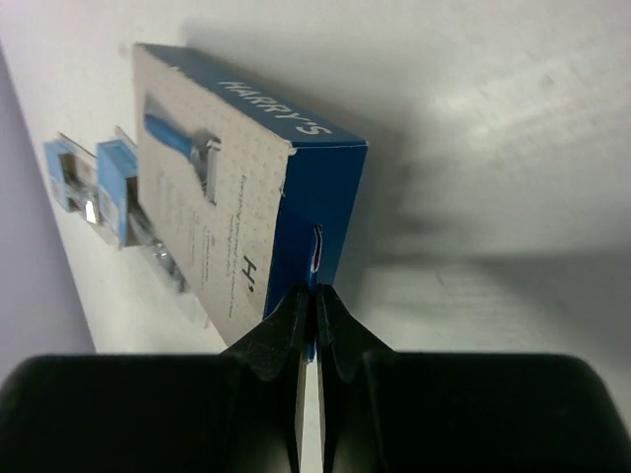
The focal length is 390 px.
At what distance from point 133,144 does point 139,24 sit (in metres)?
0.105

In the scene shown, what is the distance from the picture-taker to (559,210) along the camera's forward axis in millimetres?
124

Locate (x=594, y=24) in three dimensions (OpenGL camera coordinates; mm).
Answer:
(78, 59, -107)

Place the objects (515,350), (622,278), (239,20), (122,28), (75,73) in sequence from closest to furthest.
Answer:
(622,278)
(515,350)
(239,20)
(122,28)
(75,73)

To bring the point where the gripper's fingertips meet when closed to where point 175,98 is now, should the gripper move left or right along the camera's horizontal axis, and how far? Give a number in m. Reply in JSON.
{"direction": "left", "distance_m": 0.066}

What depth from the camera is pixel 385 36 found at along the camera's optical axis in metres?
0.153

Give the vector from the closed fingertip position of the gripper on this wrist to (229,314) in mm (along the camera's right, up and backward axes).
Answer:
(-36, -18, -31)

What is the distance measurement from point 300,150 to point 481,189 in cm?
6.8

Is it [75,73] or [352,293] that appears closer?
[352,293]

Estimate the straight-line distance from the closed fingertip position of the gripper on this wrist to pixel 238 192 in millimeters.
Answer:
45

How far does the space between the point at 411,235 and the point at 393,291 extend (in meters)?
0.030

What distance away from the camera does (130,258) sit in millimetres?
442

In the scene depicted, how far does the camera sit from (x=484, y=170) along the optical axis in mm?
138

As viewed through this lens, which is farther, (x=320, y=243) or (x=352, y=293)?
(x=352, y=293)

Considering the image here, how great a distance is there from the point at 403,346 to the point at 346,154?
0.100 m

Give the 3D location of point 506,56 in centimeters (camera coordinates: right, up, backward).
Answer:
(6.2, 5.8, -12.4)

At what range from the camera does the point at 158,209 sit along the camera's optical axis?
24.8 cm

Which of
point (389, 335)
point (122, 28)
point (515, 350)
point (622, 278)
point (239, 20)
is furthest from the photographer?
point (122, 28)

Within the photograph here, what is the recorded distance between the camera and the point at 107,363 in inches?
1.31

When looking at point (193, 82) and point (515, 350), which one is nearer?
point (515, 350)

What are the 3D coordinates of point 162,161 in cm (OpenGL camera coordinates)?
(-8.8, 4.3, -22.5)

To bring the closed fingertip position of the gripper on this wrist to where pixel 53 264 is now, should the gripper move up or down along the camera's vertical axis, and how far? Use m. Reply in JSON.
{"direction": "down", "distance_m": 0.036}

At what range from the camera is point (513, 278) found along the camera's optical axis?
140mm

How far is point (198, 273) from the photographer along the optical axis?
20.7 cm

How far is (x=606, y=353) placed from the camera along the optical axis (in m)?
0.124

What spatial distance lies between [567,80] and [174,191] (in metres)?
0.185

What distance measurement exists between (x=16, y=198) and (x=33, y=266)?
0.411ft
